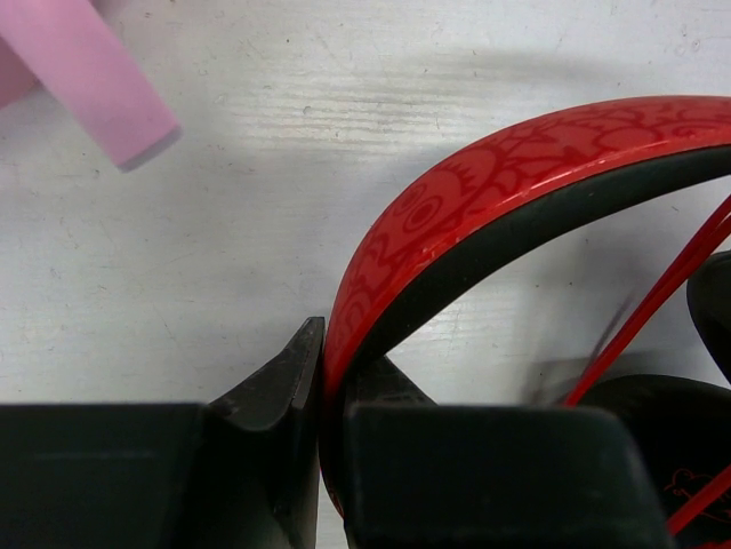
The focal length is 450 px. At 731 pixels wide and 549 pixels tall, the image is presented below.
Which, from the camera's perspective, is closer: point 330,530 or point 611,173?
point 611,173

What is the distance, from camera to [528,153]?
80mm

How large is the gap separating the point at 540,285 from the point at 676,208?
0.062m

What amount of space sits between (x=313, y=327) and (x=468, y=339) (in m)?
0.074

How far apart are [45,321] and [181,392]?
0.053 metres

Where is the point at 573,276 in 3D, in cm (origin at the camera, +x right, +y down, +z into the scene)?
(8.5, -0.1, 17.6)

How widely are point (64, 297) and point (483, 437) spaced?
0.543 ft

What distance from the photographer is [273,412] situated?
0.073m

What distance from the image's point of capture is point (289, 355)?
106 millimetres

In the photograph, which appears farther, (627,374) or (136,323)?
(627,374)

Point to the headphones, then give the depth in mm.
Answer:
[491, 173], 82 mm

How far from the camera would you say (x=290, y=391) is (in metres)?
0.085

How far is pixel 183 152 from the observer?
149 millimetres

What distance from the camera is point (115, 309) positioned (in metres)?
0.157

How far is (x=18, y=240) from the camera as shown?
0.148 m

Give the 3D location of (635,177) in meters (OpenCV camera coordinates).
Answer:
(0.047, -0.017, 0.075)

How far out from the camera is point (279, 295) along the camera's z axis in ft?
0.536
